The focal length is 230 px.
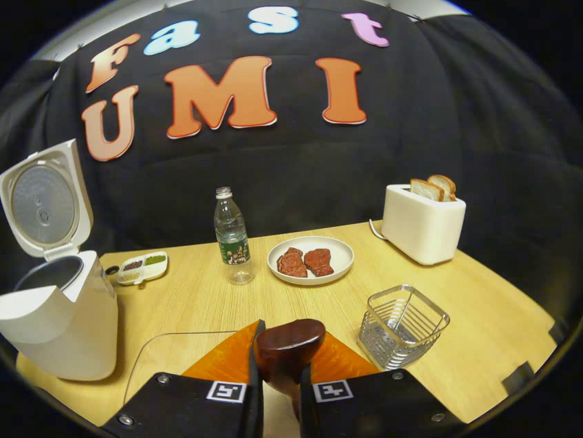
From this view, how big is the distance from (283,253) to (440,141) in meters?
0.829

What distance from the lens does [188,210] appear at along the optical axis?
72.0cm

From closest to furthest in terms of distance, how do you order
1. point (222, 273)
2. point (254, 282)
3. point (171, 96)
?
point (254, 282) → point (222, 273) → point (171, 96)

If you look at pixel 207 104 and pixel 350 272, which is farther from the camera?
pixel 207 104

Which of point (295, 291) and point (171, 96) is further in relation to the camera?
point (171, 96)

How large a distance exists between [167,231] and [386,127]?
0.926 meters

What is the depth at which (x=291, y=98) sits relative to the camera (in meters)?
0.624

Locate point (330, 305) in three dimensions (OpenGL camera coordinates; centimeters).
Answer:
(7.0, -17.1, -35.7)

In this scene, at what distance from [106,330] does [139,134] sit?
2.318 ft

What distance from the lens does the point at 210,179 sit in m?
0.691

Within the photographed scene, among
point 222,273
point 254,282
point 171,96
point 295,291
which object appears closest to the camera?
point 295,291

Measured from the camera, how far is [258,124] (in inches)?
25.32

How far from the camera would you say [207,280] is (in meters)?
0.469

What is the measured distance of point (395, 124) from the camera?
0.693 m

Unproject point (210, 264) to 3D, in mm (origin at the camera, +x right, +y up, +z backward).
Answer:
(-216, -136, -549)

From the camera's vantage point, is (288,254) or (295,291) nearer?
(295,291)

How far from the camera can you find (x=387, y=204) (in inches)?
22.01

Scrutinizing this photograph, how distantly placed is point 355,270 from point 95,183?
991 mm

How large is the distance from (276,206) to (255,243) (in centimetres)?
17.3

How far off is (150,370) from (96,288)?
0.580 feet

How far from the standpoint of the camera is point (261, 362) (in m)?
0.073

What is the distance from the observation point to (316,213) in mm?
781

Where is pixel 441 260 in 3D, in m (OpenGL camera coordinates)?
(0.343, -0.102, -0.409)
